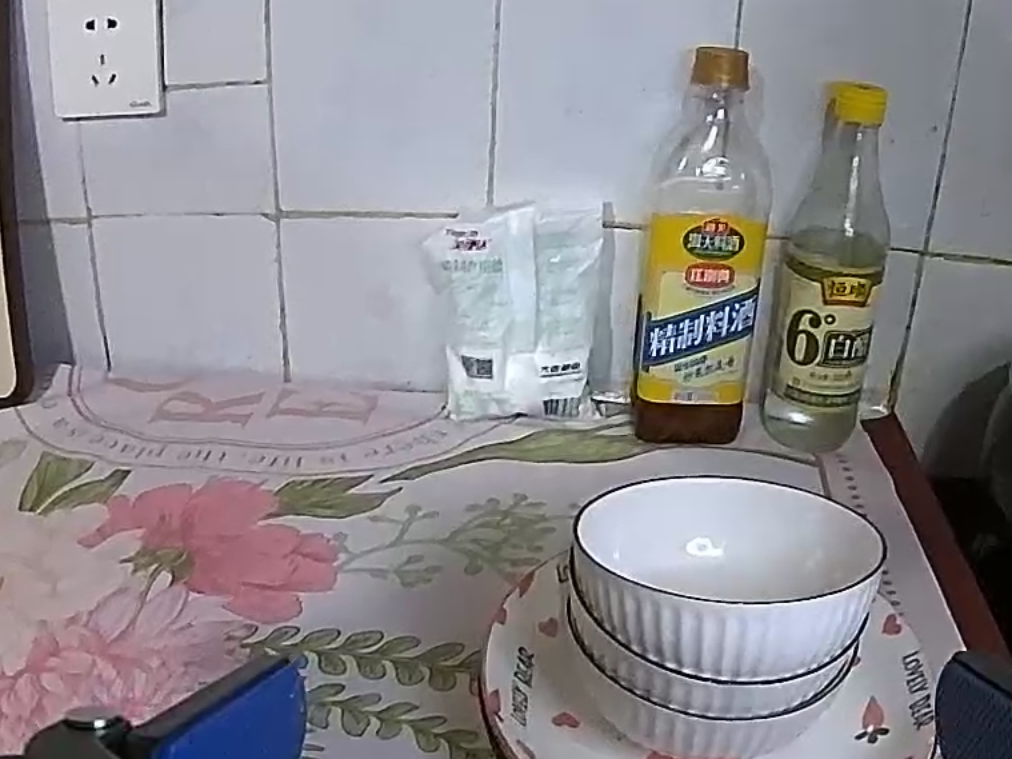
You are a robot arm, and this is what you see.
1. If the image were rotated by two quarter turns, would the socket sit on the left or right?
right
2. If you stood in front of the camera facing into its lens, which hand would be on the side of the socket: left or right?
right
